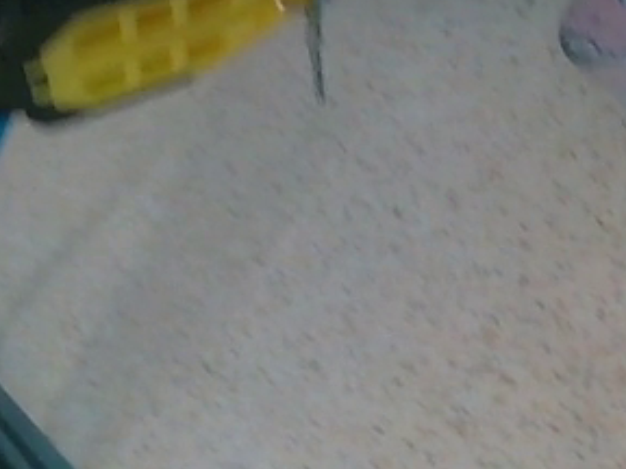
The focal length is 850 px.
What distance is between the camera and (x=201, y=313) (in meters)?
0.431

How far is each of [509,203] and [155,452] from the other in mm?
213

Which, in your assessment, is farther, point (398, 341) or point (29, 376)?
point (29, 376)

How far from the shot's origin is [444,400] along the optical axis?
317 mm

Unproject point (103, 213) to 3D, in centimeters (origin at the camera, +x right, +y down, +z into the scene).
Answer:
(-12.2, -1.1, 52.3)

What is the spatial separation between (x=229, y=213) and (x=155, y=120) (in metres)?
0.106

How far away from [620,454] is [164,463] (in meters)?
0.229

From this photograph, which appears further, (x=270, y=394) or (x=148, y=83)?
(x=270, y=394)

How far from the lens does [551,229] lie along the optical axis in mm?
311

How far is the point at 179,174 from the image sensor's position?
1.587 ft

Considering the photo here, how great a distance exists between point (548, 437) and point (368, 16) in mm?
231

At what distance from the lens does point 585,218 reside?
30.3 centimetres

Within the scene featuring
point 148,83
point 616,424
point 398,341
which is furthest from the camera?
point 398,341

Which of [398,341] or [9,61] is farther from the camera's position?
[398,341]

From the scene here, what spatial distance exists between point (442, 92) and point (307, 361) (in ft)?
0.430

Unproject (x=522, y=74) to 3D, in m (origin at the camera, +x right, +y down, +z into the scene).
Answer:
(0.086, -0.065, 0.345)

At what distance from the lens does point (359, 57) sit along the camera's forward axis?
0.417 metres

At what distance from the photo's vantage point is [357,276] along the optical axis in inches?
14.53

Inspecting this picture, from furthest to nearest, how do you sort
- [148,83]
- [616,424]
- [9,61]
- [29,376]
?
[29,376] → [616,424] → [148,83] → [9,61]

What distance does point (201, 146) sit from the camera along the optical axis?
0.480 metres

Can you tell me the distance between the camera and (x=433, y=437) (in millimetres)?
315

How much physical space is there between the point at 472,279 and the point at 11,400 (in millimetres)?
322

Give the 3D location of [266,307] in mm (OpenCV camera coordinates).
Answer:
(-21, 34, 401)
